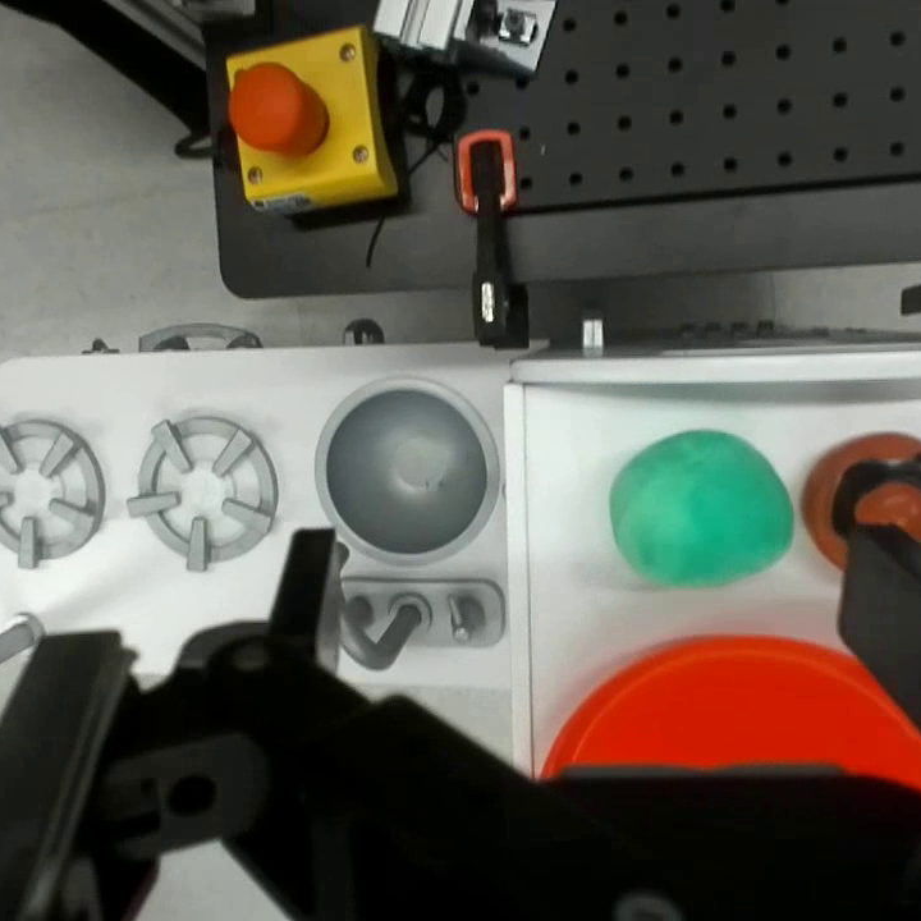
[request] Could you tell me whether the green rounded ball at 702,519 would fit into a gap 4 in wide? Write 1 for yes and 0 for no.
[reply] 1
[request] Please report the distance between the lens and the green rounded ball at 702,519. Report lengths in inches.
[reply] It's roughly 13.5 in from the lens.
